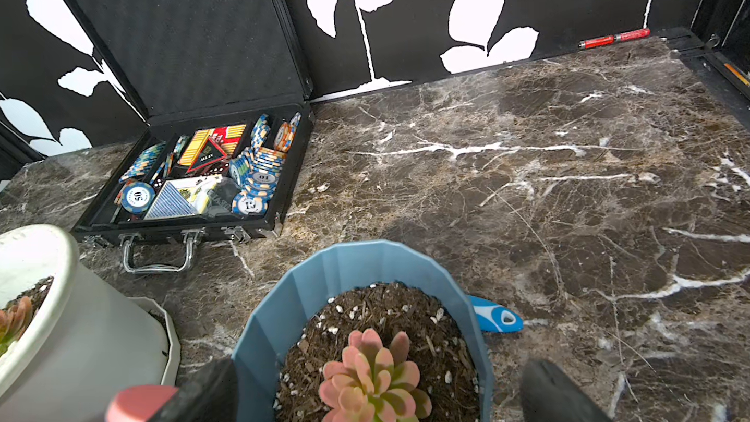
- Would you say the blue pot at (344, 274) is left or right of the gripper? Use a full sentence.
- Relative to the end effector, the blue pot at (344, 274) falls on the left.
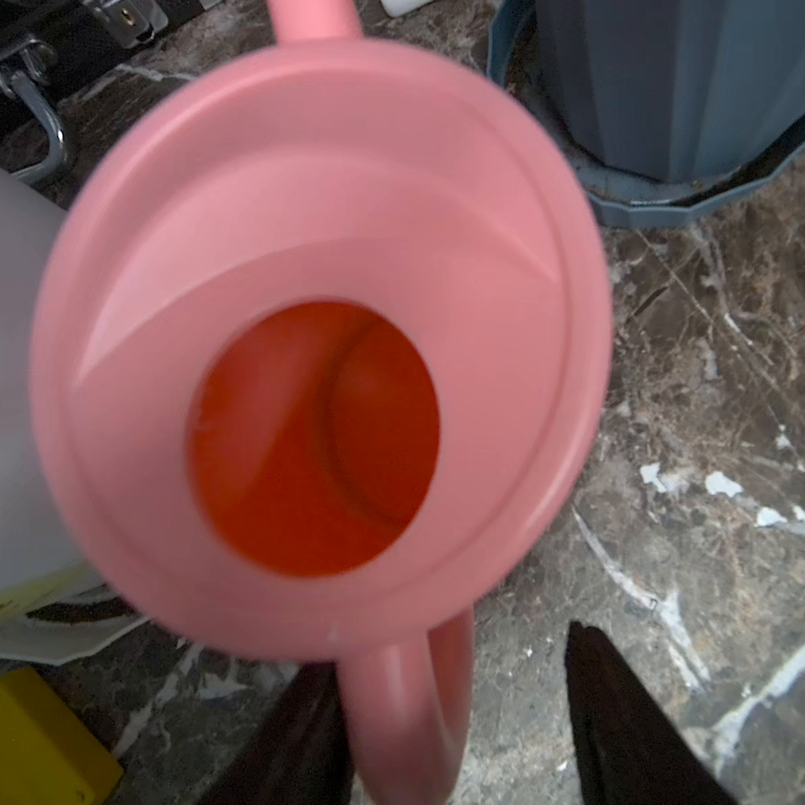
- Would you say the yellow block at (32, 745) is left or right of the gripper? Use a full sentence.
- Relative to the end effector, the yellow block at (32, 745) falls on the left.
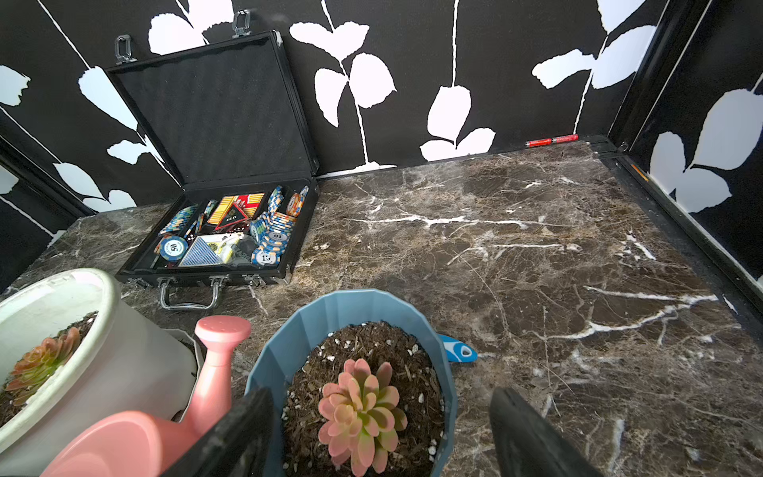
- Would you say the blue pot at (272, 359) is left or right of the gripper? Use a full sentence.
- Relative to the end effector, the blue pot at (272, 359) falls on the left.
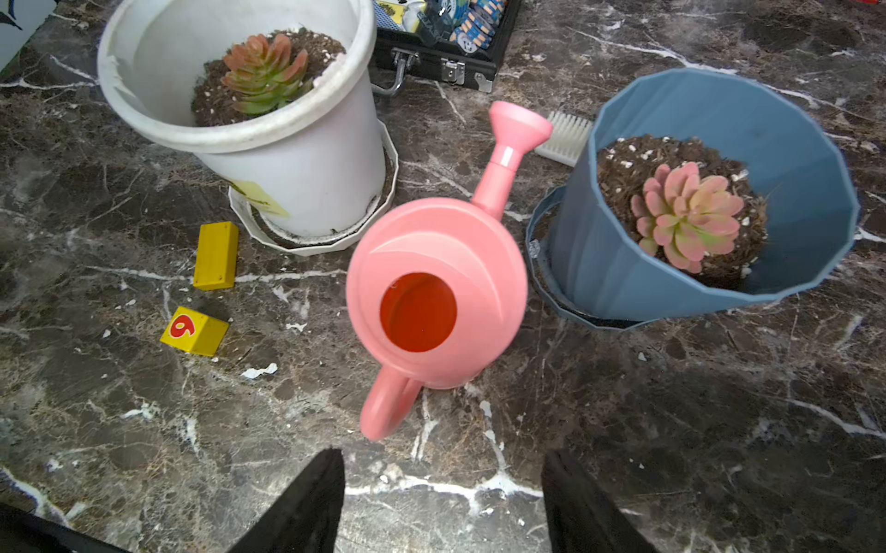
- Would you say the white pot at (311, 182) is left or right of the gripper? Use a full sentence.
- Relative to the end effector, the white pot at (311, 182) falls on the left.
